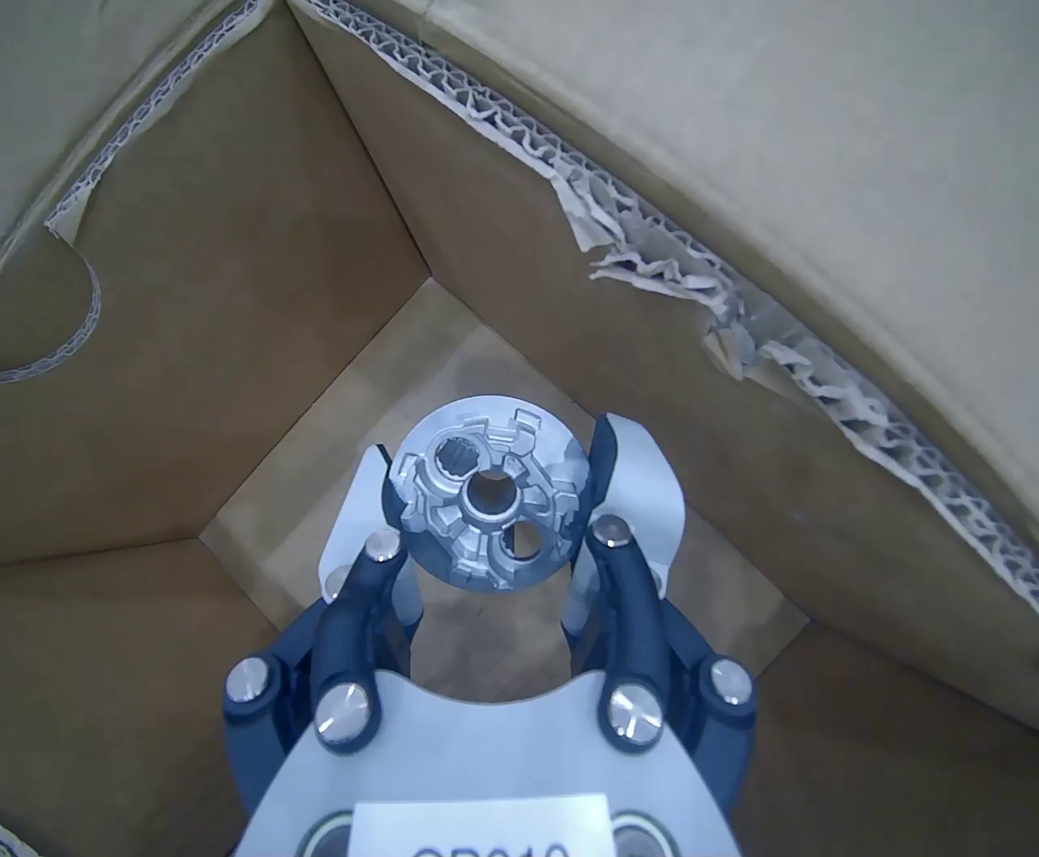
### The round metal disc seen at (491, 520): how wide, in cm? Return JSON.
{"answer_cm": 5.3}

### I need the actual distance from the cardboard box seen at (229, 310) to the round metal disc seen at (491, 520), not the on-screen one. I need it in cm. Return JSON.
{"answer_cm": 13.6}

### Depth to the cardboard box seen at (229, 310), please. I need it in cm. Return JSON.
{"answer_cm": 15.0}

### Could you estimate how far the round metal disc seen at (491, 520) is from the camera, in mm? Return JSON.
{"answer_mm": 102}

